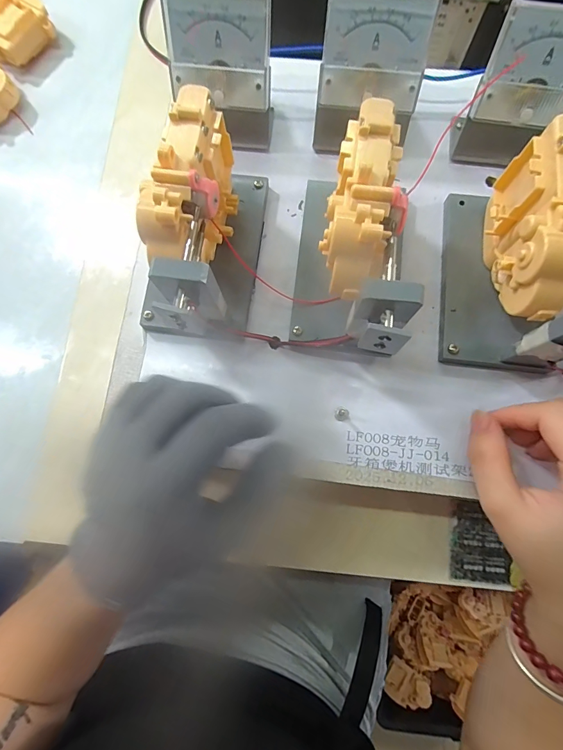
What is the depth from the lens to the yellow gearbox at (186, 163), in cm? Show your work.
Edge pixels: (183, 86), (183, 258)
Physical size parallel to the image plane: about 9.7 cm
Size in pixels = 258 - 86 = 172 px
Focal length: about 370 px
Distance = focal length * physical size / size in pixels = 370 * 9.7 / 172 = 20.9 cm
